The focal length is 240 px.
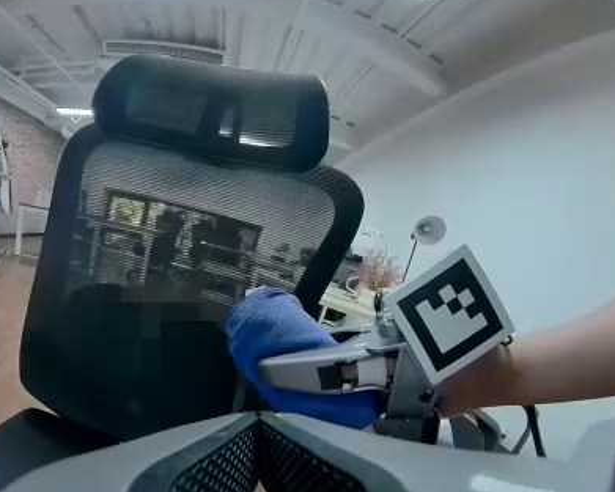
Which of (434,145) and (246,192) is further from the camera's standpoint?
(434,145)

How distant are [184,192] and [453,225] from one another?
193.9 centimetres

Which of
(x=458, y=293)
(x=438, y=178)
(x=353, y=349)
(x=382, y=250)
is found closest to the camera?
(x=458, y=293)

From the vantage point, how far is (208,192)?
0.333m

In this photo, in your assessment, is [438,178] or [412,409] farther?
[438,178]

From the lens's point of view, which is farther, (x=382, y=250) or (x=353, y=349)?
(x=382, y=250)

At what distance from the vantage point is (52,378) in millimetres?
204

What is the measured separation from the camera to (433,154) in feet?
7.135

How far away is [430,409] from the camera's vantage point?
143 millimetres

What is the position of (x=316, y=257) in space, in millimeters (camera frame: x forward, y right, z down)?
(354, 14, 16)

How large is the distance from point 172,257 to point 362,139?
373.5 centimetres

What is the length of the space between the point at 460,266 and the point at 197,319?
0.302 metres

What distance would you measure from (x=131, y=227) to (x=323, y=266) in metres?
0.291

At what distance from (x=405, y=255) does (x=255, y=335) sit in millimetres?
2179

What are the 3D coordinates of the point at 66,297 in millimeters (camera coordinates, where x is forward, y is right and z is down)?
(240, -358, 60)

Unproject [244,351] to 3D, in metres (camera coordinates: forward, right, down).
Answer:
(0.192, -0.055, 0.094)

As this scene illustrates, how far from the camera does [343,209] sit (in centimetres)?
37.8

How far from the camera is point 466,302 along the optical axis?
138mm

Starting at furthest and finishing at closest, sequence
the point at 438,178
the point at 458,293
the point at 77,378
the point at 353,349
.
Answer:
the point at 438,178, the point at 77,378, the point at 353,349, the point at 458,293

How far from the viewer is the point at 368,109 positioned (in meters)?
3.188

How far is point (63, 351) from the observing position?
219 millimetres

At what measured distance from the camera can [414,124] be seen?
253.6 cm

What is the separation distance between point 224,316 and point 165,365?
0.372 feet
